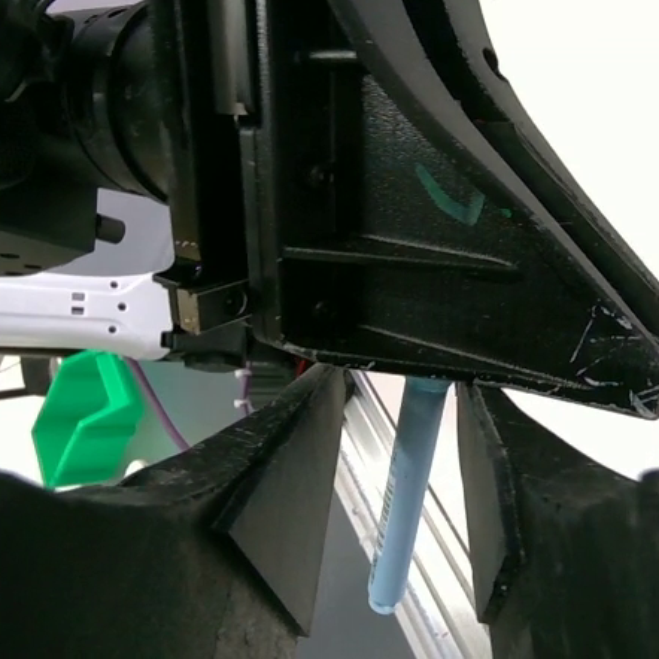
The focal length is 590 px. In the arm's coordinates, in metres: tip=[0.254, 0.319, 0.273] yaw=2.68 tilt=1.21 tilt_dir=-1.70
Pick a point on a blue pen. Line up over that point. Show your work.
Blue pen: at (425, 394)
Where the gripper would land: (397, 370)
Gap right in the image ≈ 0.008 m
Gap up in the image ≈ -0.006 m
Image right, in the arm's axes = (cos(yaw), sin(yaw)) = (cos(2.68), sin(2.68)) = (-0.895, 0.445)
Image up, in the arm's axes = (-sin(yaw), cos(yaw)) = (-0.445, -0.895)
Move = gap right × image right + gap up × image up = 0.008 × (-0.895, 0.445) + (-0.006) × (-0.445, -0.895) = (-0.004, 0.009) m
New position = tip + move = (0.254, 0.319) + (-0.004, 0.009) = (0.250, 0.328) m
Length of the move = √((-0.004)² + 0.009²) = 0.010 m
Lined up already (within 0.02 m)? 0.010 < 0.02, so yes
